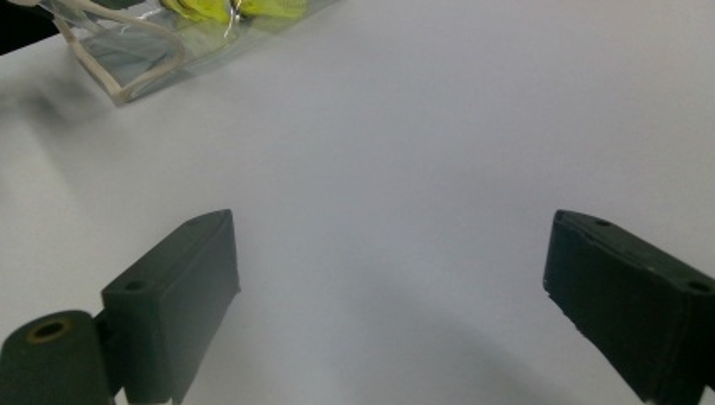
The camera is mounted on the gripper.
Question: Would point <543, 351> be more than 60mm from the camera in this shot? Return a boolean.
Answer: true

Question: If I'm looking through this camera, how far away is point <91, 311>?
Answer: approximately 172mm

Question: How far off is point <48, 191> from whoever took this picture?
Answer: approximately 241mm

Question: the camera and point <102, 199> more than 300mm apart? Return a boolean.
Answer: false

